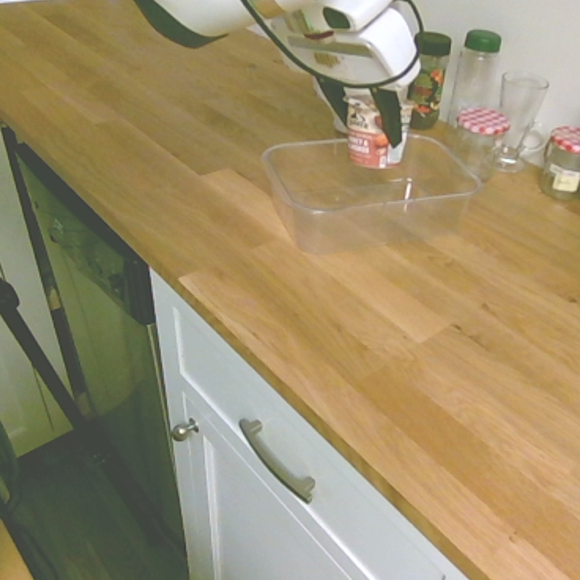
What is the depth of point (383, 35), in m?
0.615
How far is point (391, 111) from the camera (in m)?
0.724
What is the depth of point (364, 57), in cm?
65.5
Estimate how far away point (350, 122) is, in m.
0.795
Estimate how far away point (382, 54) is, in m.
0.623
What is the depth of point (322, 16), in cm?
62.1
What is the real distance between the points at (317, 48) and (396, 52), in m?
0.116
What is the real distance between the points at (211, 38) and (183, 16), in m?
0.040
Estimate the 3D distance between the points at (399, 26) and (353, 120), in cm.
18.7
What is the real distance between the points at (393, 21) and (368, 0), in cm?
3.4
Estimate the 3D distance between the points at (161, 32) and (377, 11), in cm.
20.5
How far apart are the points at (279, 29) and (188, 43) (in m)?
0.176
